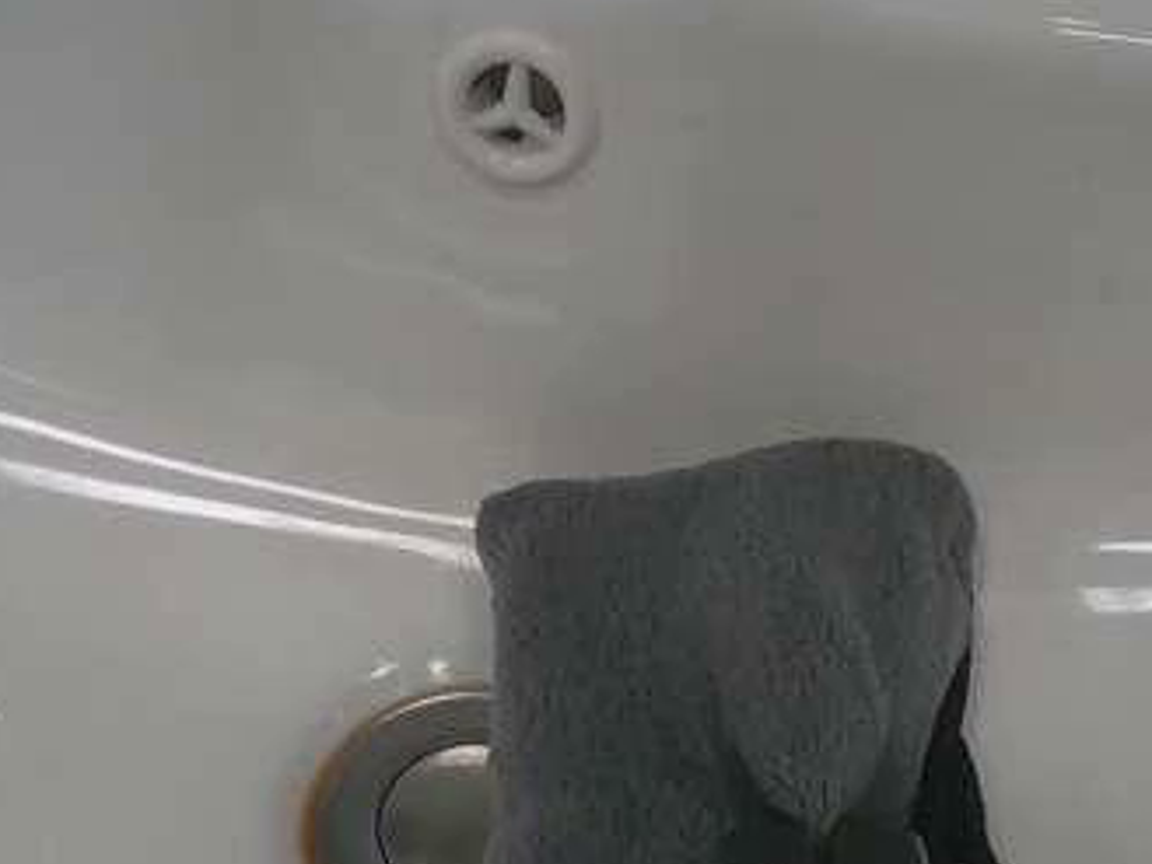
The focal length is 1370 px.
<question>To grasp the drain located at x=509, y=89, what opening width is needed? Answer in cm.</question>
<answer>2.8</answer>
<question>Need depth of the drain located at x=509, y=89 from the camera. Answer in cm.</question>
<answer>24.3</answer>
